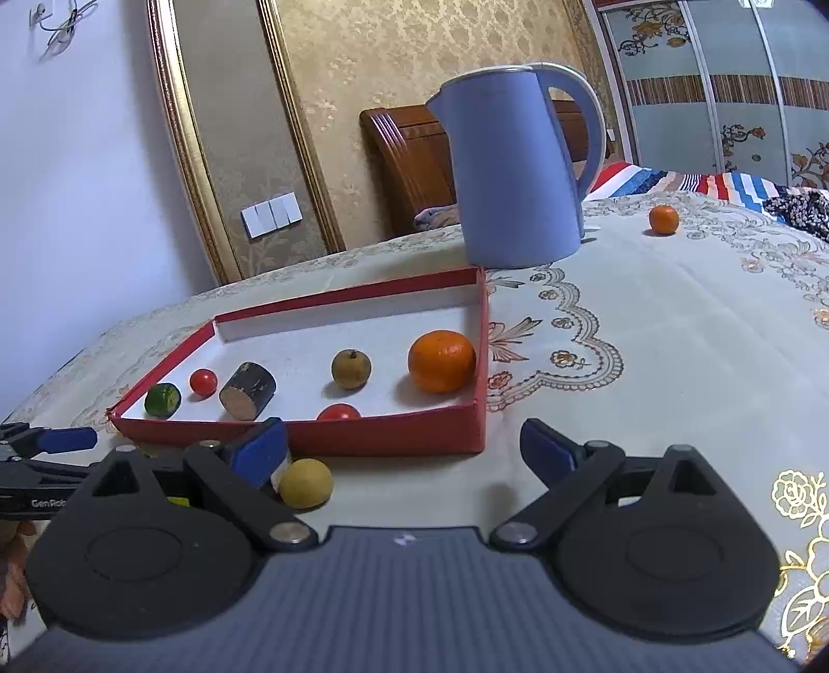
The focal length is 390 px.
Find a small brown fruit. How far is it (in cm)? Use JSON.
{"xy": [349, 365], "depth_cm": 26.7}
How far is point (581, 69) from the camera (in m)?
2.027
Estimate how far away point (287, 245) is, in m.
1.120
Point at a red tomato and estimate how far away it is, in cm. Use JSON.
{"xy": [202, 379], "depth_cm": 32.1}
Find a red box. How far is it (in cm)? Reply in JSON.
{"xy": [295, 337], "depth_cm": 39.1}
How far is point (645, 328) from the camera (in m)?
0.246
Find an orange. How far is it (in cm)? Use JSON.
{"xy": [441, 358], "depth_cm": 23.6}
